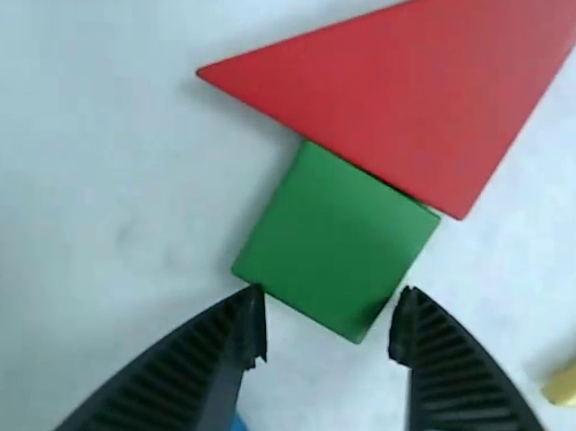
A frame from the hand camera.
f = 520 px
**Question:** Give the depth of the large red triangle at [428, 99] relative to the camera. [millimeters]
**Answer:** 119

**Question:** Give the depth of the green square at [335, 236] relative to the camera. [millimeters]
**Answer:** 125

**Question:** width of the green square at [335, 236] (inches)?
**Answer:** 1.5

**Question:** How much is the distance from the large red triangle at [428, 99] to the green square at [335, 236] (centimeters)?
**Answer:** 3.8

